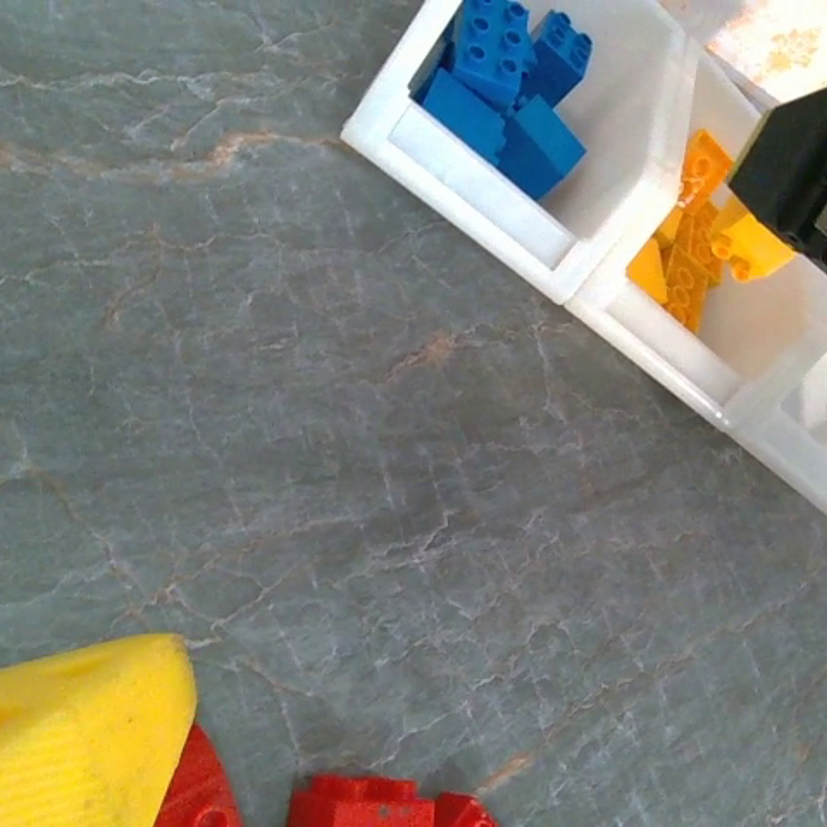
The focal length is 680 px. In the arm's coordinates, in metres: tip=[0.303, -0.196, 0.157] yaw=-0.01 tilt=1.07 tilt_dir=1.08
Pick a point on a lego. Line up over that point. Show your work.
Lego: pixel (543, 150)
Going straight down, the gripper lands at: (201, 702)
Offset right in the picture ~ 0.103 m
Offset up in the picture ~ 0.250 m
Picture right, in the arm's axes = (cos(yaw), sin(yaw)) = (cos(-0.01), sin(-0.01)) = (1.000, -0.010)
Picture up, in the arm's axes = (-sin(yaw), cos(yaw)) = (0.010, 1.000)
Move = offset right * picture right + offset up * picture up = 0.103 * (1.000, -0.010) + 0.250 * (0.010, 1.000) = (0.105, 0.249) m
Goal = tip + move = (0.303, -0.196) + (0.105, 0.249) = (0.408, 0.053) m
Distance to move = sqrt(0.105**2 + 0.249**2) = 0.270 m
Lined up before the move (within 0.02 m)? 0.270 >= 0.02, so no
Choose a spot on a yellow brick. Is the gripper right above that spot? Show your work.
Yellow brick: pixel (753, 250)
Going straight down, the gripper lands at: (201, 702)
Offset right in the picture ~ 0.170 m
Offset up in the picture ~ 0.185 m
Picture right, in the arm's axes = (cos(yaw), sin(yaw)) = (cos(-0.01), sin(-0.01)) = (1.000, -0.010)
Picture up, in the arm's axes = (-sin(yaw), cos(yaw)) = (0.010, 1.000)
Move = offset right * picture right + offset up * picture up = 0.170 * (1.000, -0.010) + 0.185 * (0.010, 1.000) = (0.172, 0.183) m
Goal = tip + move = (0.303, -0.196) + (0.172, 0.183) = (0.475, -0.013) m
Distance to move = sqrt(0.172**2 + 0.183**2) = 0.251 m
Lined up (within 0.02 m)? 0.251 >= 0.02, so no
